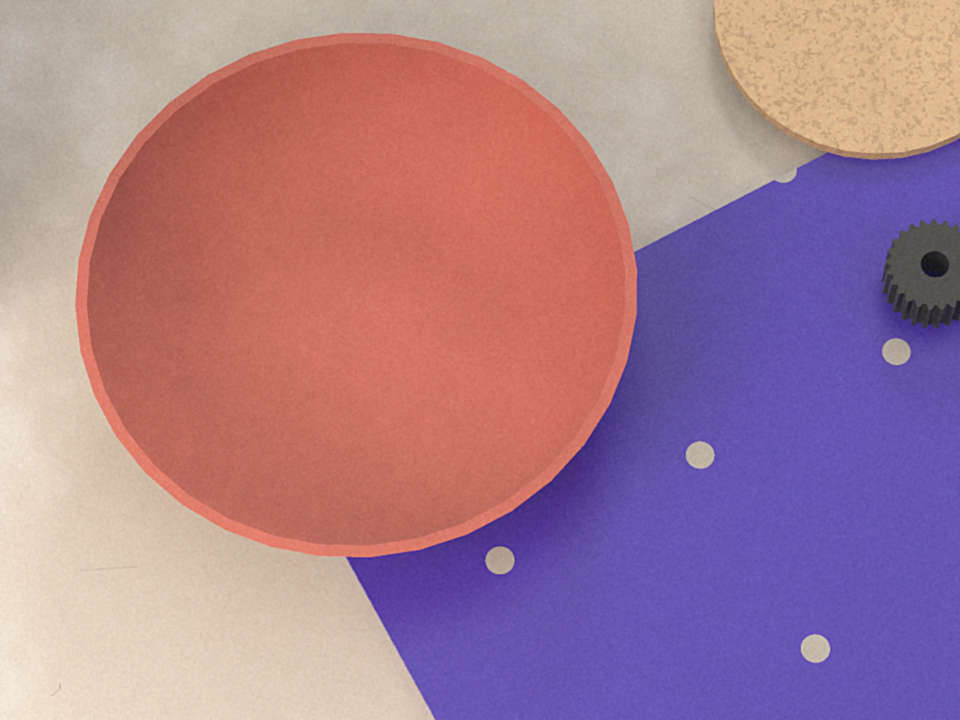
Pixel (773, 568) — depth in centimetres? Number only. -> 87.6
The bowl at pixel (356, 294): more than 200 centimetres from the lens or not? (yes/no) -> no
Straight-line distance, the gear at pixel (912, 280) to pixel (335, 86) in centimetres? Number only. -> 16.2
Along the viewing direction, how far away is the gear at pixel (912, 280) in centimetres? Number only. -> 88.8
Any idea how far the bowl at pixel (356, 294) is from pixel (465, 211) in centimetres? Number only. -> 3.7
